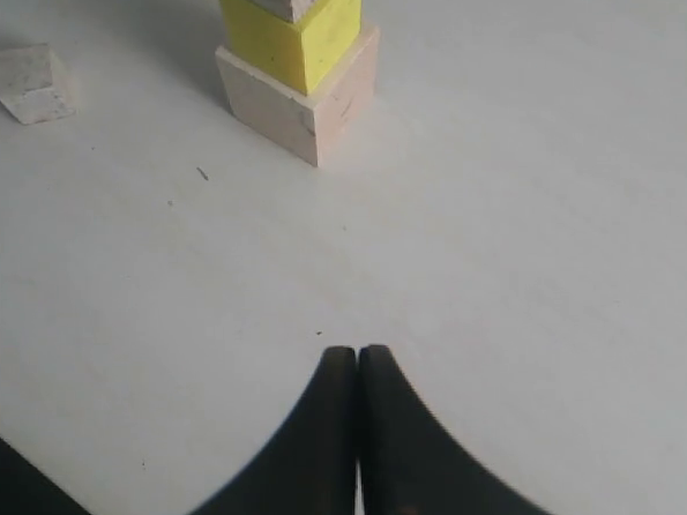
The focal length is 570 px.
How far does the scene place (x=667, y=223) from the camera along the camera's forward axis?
1.367 feet

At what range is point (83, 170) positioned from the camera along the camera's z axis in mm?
430

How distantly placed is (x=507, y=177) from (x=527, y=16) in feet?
0.503

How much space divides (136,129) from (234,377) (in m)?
0.206

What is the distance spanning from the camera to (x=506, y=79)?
1.494ft

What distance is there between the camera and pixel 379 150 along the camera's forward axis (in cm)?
43.5

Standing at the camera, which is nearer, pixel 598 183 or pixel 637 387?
pixel 637 387

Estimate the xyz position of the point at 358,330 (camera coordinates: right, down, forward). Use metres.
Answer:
(0.010, 0.050, 0.392)

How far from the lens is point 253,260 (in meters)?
0.408

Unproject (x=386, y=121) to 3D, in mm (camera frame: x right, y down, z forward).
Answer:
(34, -107, 443)

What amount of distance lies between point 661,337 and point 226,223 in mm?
312

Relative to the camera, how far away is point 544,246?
0.411 metres

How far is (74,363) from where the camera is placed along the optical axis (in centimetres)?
38.6

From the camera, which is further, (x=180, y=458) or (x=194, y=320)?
(x=194, y=320)

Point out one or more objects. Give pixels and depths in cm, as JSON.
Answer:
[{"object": "tower", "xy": [297, 60], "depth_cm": 32.6}]

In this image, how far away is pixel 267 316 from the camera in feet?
1.297

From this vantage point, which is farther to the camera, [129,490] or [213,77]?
[213,77]

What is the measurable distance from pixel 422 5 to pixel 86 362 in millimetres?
381
